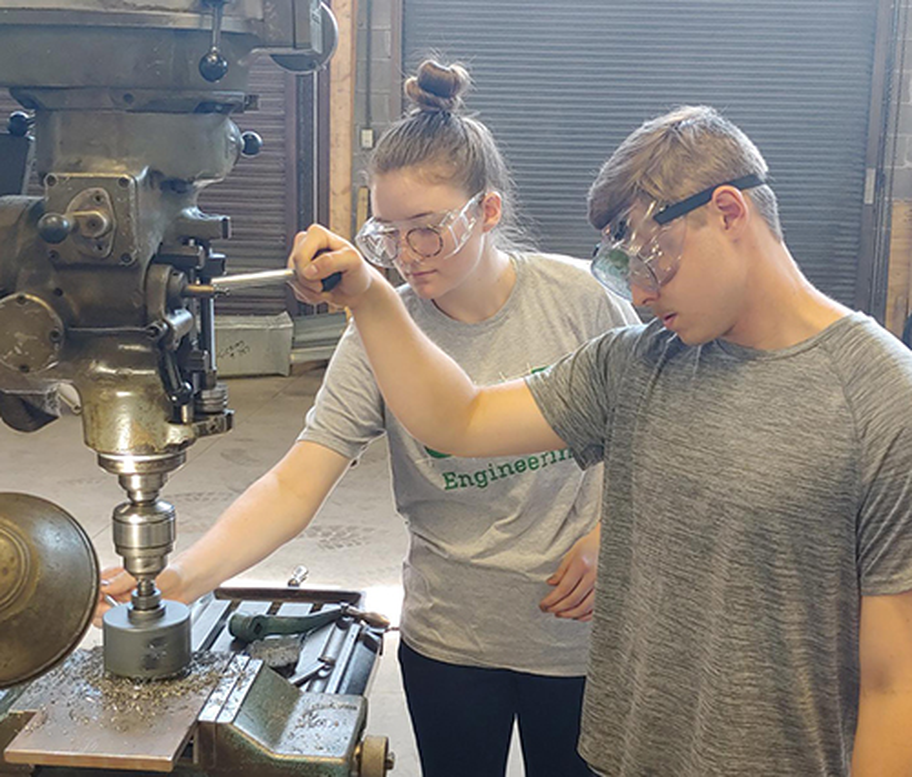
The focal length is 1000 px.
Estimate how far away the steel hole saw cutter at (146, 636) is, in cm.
94.1
